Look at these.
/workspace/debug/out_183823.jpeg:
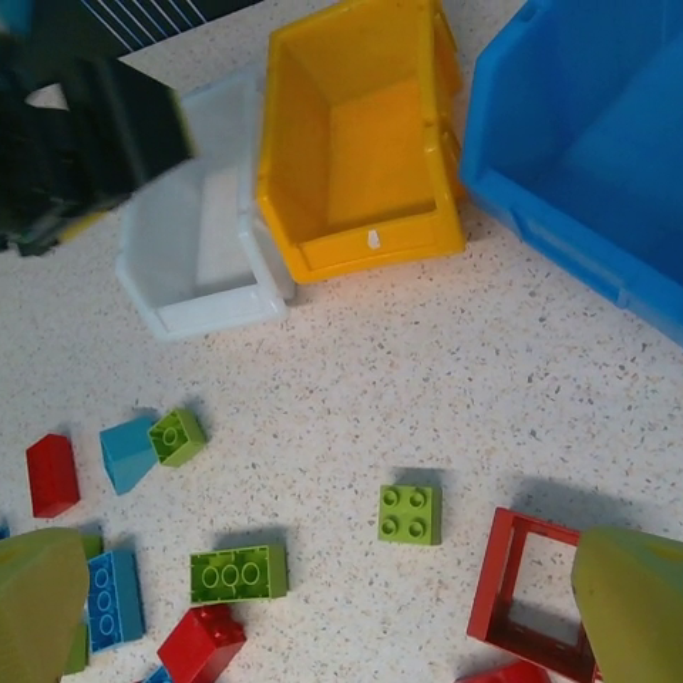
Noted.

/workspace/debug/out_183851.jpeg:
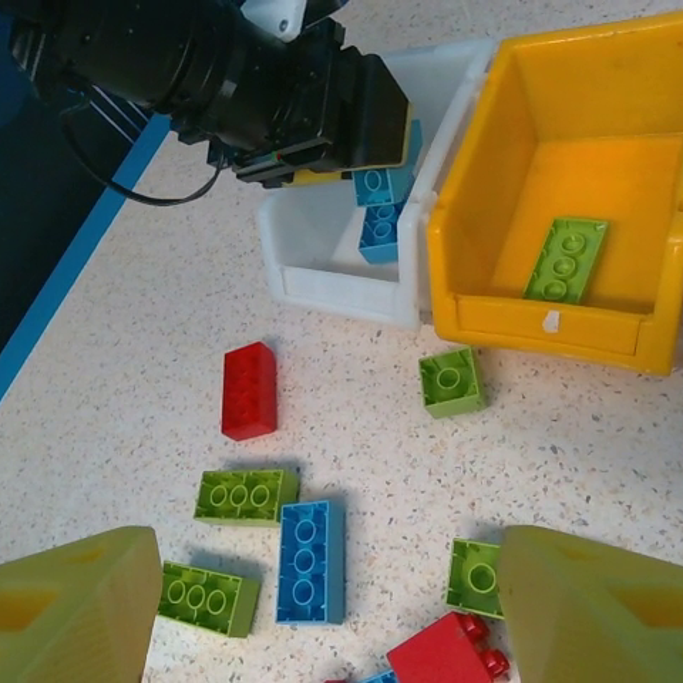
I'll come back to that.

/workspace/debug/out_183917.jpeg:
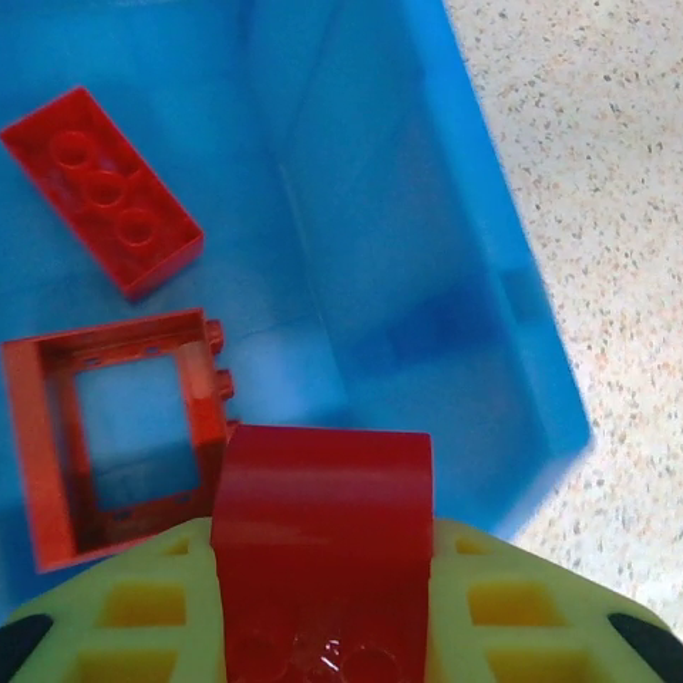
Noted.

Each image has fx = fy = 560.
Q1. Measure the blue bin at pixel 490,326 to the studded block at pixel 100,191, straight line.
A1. 130 mm

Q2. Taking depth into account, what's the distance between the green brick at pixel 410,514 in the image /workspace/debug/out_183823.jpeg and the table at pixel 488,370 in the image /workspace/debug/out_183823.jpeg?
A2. 97 mm

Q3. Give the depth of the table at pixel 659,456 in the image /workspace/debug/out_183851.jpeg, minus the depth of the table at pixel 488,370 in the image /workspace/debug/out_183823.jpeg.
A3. -70 mm

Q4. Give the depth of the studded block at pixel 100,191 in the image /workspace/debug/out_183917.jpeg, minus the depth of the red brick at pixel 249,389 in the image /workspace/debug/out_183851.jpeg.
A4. -207 mm

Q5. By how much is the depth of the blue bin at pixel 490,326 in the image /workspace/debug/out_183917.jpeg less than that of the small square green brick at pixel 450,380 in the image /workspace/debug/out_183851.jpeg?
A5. 205 mm

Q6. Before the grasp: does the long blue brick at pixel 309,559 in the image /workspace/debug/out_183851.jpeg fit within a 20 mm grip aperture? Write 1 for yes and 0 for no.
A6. 0

